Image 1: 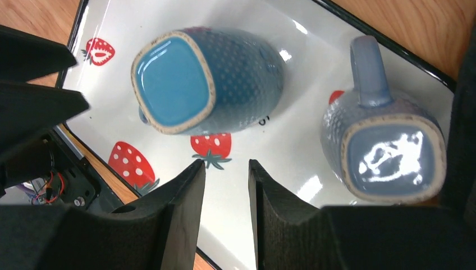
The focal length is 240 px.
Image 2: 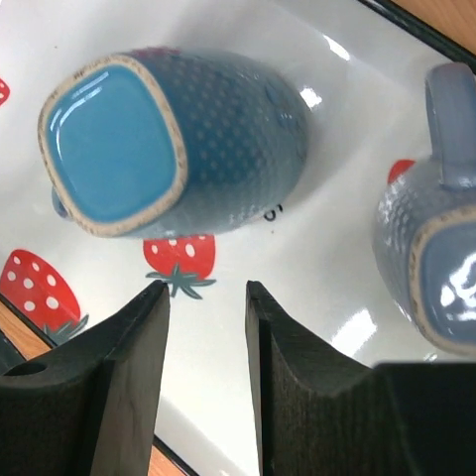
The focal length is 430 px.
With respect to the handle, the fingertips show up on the left side of the frame.
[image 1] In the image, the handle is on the right.
